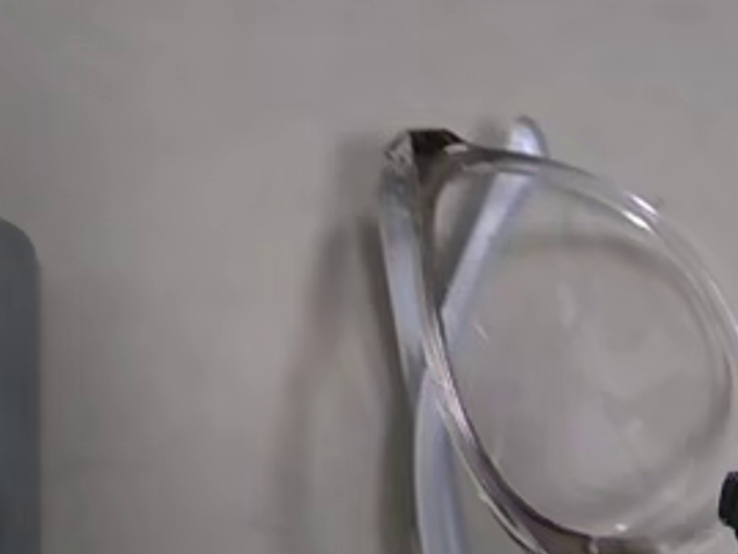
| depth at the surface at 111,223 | 6.4 in. |
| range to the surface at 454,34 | 6.9 in. |
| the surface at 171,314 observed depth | 6.3 in. |
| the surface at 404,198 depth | 6.5 in. |
